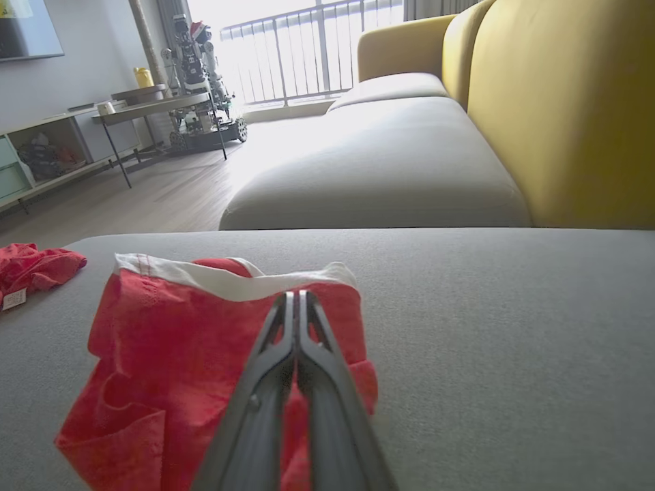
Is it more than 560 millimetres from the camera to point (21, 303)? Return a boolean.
False
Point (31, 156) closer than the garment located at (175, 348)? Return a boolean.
False
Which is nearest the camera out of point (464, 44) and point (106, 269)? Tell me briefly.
Comparing point (464, 44) with point (106, 269), the nearer to the camera is point (106, 269).
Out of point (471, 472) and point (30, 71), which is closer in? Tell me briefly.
Between point (471, 472) and point (30, 71), the one closer to the camera is point (471, 472).
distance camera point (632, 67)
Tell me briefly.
The camera sees point (632, 67) at a depth of 426 millimetres.
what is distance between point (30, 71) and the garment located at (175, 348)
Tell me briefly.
Between point (30, 71) and the garment located at (175, 348), the distance is 3139 millimetres.
